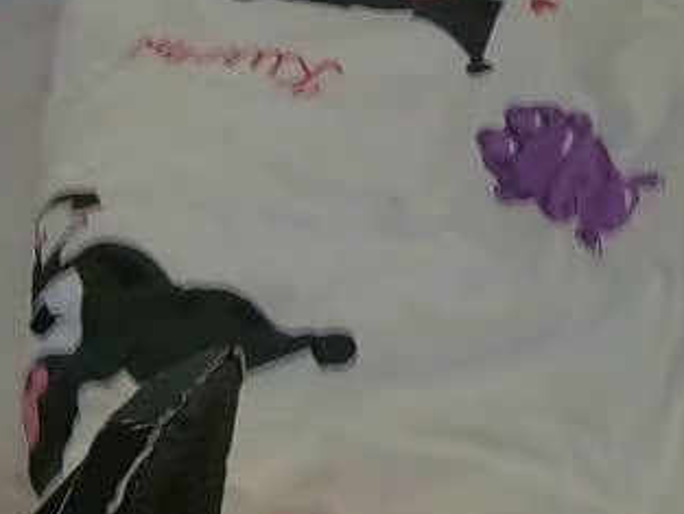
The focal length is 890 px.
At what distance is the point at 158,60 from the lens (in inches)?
22.88

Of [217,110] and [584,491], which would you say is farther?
[217,110]

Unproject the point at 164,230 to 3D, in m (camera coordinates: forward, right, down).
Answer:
(0.442, -0.084, -0.013)

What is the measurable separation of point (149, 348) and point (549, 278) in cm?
18.3

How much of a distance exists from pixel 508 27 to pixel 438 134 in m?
0.140

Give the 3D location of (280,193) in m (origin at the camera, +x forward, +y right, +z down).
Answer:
(0.468, -0.030, -0.033)

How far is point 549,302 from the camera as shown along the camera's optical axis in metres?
0.405

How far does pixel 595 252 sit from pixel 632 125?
122mm

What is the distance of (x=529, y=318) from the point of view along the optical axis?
396mm

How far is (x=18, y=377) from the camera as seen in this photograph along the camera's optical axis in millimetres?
441

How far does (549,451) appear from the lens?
0.345 metres

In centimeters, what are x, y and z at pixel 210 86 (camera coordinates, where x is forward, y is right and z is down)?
(55.5, -7.9, -10.4)

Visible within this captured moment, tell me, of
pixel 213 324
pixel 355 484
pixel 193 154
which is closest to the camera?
pixel 355 484

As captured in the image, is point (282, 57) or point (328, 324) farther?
point (282, 57)

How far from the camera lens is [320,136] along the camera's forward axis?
1.675 feet

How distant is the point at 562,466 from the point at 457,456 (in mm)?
44

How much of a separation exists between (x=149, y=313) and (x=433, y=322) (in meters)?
0.122

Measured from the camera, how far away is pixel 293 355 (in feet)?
1.232

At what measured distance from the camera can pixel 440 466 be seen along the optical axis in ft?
1.080

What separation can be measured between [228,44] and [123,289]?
0.242 metres

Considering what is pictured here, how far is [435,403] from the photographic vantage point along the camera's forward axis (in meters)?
0.356

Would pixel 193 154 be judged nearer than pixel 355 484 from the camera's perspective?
No

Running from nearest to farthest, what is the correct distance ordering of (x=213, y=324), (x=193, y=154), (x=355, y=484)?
(x=355, y=484), (x=213, y=324), (x=193, y=154)
